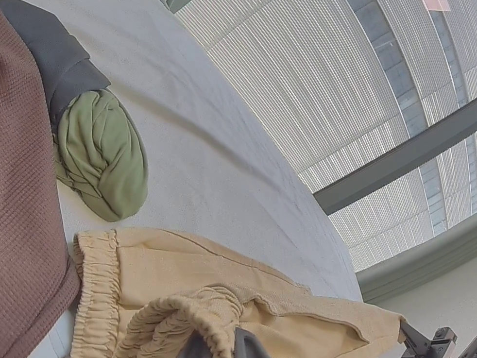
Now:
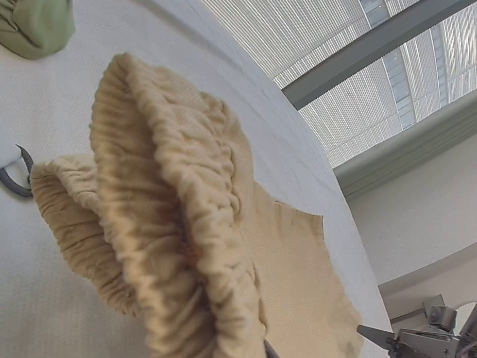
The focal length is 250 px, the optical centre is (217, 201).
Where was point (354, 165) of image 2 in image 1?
[380, 270]
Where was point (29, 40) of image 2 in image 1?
[110, 208]
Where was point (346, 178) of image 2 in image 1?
[371, 282]
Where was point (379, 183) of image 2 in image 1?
[405, 288]
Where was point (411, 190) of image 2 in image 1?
[438, 297]
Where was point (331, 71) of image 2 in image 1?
[366, 178]
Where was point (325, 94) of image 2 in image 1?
[358, 200]
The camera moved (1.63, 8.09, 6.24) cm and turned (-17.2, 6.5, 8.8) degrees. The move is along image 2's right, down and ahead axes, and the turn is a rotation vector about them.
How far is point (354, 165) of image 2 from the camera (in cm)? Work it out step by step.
Match in image 1: (380, 270)
Lens distortion: too large to triangulate
Depth by eye ≈ 164.6 cm
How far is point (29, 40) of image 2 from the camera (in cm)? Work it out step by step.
Match in image 1: (110, 208)
Lens distortion: too large to triangulate
Depth by eye ≈ 14.0 cm
